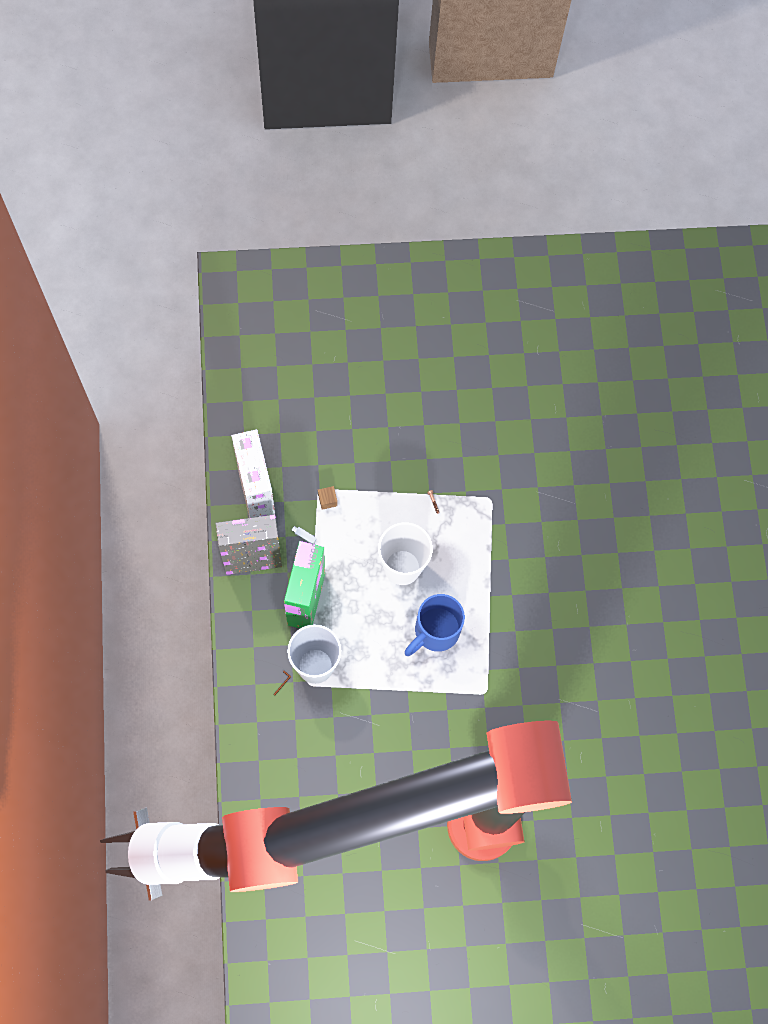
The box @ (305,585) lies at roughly 217 centimeters from the camera.
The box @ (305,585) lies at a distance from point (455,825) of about 41 centimeters.
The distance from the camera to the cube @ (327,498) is 235 centimeters.
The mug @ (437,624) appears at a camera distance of 231 centimeters.
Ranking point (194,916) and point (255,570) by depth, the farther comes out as point (194,916).
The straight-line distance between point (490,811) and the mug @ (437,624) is 51 centimeters.
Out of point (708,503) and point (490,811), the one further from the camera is point (708,503).
